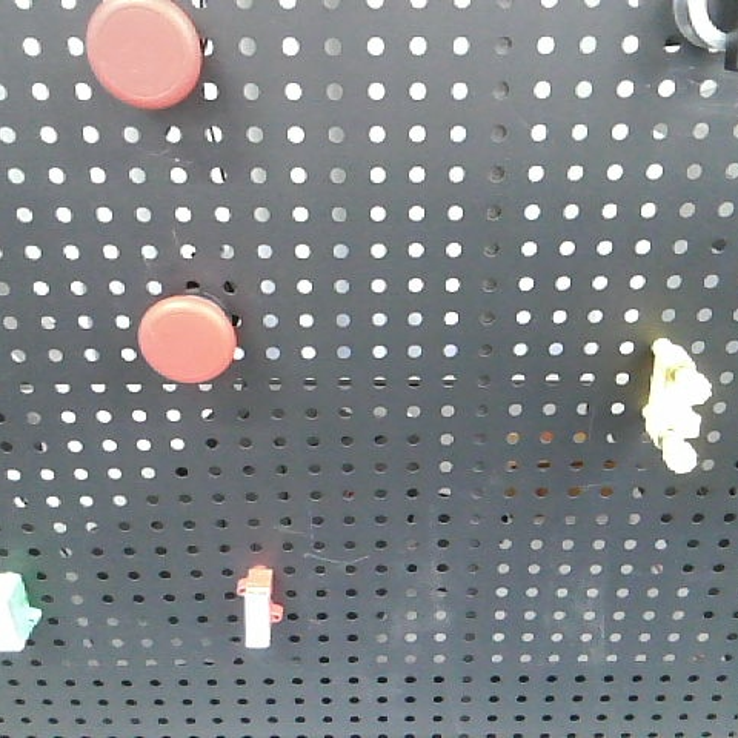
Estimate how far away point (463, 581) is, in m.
0.400
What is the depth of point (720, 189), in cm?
31.0
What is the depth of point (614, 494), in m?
0.375
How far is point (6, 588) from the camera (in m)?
0.384
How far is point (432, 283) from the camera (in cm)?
32.4
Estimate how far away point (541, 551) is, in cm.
39.0
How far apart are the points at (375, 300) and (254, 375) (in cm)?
6.6
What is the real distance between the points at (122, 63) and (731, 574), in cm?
37.2
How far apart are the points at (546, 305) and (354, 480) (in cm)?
12.6
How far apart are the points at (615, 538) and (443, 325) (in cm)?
15.1
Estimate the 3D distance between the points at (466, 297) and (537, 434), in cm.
7.8
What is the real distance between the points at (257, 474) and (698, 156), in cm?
24.1
